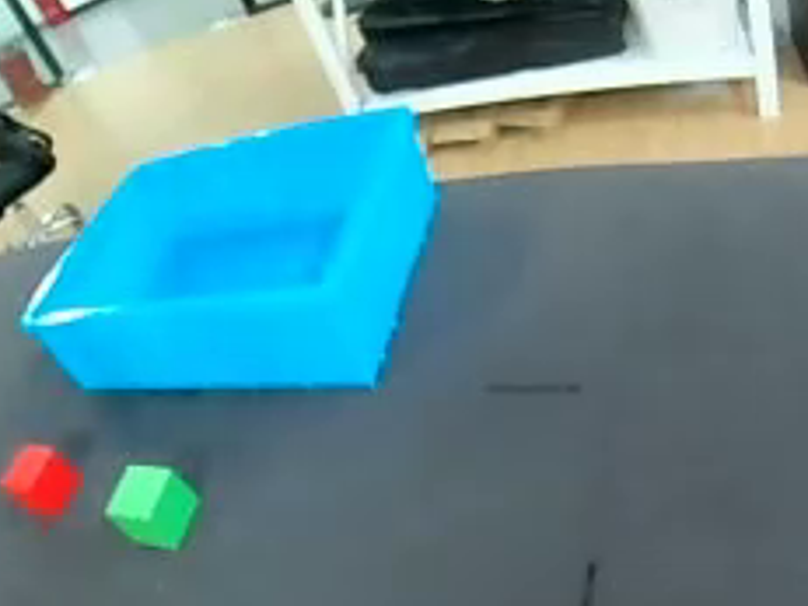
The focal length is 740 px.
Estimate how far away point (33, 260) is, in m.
0.677
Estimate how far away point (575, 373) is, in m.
0.343
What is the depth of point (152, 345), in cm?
40.8
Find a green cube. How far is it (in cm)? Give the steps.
Position in the image: (152, 506)
Endpoints: (116, 486), (195, 525)
Size in pixels = sqrt((195 - 116)^2 + (525 - 486)^2) = 88 px
Real size ≈ 4.5 cm
Distance = focal length * real size / size in pixels = 740 * 4.5 / 88 = 37.8 cm
